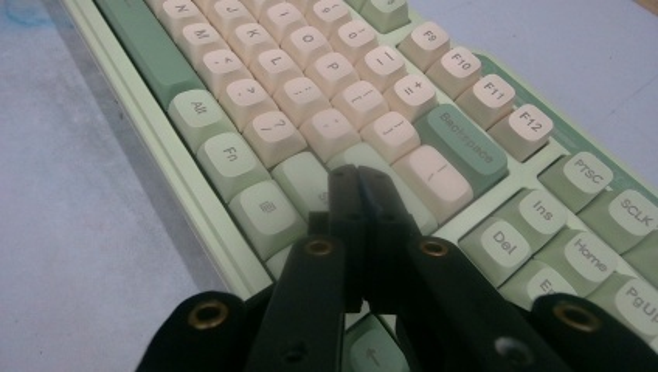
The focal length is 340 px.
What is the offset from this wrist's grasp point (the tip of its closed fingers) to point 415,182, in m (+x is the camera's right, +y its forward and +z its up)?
(0.022, 0.006, 0.008)

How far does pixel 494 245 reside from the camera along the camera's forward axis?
0.358 ft

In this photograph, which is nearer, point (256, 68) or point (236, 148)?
point (236, 148)

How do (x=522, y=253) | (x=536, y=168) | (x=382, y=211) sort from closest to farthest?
(x=382, y=211), (x=522, y=253), (x=536, y=168)

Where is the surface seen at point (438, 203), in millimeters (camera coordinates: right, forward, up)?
(38, 115, -6)

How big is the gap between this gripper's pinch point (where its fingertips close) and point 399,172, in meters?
0.02

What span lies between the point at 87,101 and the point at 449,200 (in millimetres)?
158

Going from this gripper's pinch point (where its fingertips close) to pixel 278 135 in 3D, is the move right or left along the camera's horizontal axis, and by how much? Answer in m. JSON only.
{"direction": "left", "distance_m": 0.026}

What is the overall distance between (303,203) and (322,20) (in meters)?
0.09

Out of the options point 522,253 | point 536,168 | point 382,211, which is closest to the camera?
point 382,211

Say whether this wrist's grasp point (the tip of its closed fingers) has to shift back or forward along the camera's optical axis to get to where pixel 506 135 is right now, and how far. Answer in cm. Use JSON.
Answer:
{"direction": "forward", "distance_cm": 1.9}

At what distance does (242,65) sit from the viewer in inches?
5.30

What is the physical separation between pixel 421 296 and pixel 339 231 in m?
0.02

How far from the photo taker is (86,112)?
0.15m

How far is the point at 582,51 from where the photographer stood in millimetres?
235

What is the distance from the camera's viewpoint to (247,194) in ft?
0.35

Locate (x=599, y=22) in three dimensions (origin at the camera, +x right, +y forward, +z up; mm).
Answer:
(210, 259, 127)

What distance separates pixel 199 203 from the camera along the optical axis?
0.11 meters

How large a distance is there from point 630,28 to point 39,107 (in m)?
0.39

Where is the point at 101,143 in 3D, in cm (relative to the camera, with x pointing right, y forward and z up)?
(-9.5, 14.0, 1.8)

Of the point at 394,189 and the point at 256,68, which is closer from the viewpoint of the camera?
the point at 394,189

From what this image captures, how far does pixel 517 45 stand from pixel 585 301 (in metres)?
0.22

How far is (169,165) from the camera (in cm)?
11.7

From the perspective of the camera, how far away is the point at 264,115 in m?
0.12

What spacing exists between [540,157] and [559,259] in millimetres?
44

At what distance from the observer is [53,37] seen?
16.5 centimetres

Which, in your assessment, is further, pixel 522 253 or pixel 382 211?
pixel 522 253
